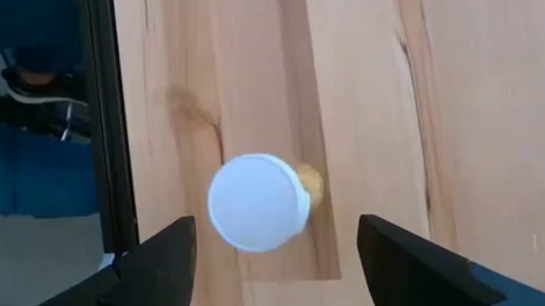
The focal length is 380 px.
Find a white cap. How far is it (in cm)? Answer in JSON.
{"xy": [259, 196], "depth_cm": 10.0}
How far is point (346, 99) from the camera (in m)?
0.155
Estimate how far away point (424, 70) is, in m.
0.145
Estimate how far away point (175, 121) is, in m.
0.181
